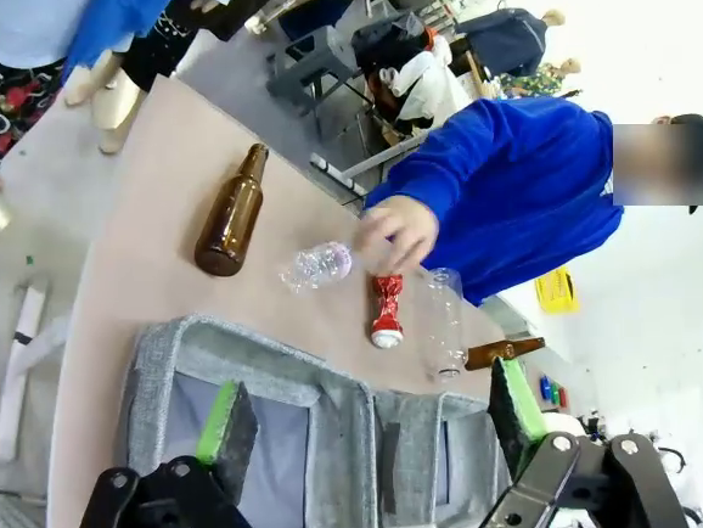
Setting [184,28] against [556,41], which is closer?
[184,28]

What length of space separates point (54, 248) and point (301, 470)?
3.570 ft

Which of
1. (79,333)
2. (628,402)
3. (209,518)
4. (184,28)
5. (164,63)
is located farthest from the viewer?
(628,402)

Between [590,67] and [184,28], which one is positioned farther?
[590,67]

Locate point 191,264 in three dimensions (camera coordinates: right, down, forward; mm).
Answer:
(-175, 1, 461)

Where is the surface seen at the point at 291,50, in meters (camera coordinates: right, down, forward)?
(-0.372, -1.318, 2.496)

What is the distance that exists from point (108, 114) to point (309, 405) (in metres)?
1.366

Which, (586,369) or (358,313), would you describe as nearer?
(358,313)

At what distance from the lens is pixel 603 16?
338.4cm

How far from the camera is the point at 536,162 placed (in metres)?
0.858

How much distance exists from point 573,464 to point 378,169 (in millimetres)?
2969

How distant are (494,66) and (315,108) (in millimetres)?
1857

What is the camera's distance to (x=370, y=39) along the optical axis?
254.3cm

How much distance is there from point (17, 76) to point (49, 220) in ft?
3.075

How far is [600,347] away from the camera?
3412 millimetres

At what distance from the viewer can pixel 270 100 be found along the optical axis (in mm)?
2433

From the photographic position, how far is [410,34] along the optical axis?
2416mm

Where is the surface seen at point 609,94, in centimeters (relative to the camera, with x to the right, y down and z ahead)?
(256.9, -169.0, 364.4)

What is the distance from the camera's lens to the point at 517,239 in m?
0.977

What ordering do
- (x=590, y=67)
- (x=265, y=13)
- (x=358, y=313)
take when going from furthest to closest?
1. (x=590, y=67)
2. (x=265, y=13)
3. (x=358, y=313)

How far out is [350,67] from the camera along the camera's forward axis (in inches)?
94.31

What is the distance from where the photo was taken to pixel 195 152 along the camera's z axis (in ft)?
1.687

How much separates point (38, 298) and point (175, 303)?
90.8cm
